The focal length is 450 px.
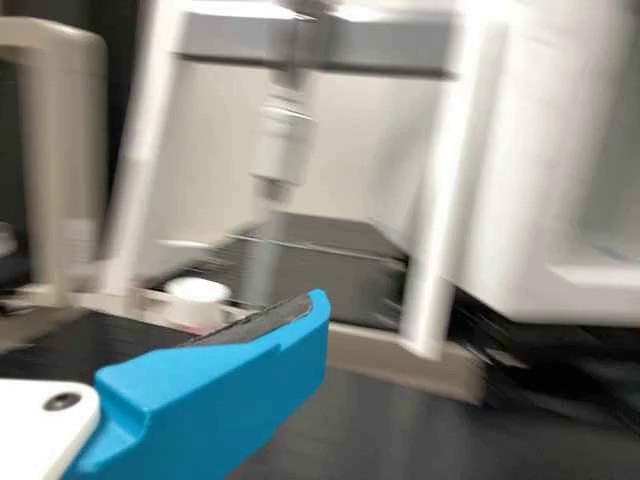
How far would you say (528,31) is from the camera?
287 millimetres

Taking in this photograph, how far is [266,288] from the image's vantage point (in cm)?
48.7

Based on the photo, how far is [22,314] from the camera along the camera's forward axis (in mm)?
401

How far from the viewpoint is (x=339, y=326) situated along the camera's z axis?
1.330 feet

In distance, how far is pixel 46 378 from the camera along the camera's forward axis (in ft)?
0.976

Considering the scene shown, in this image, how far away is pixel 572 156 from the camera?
29.1 cm

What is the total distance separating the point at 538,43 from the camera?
0.930 feet
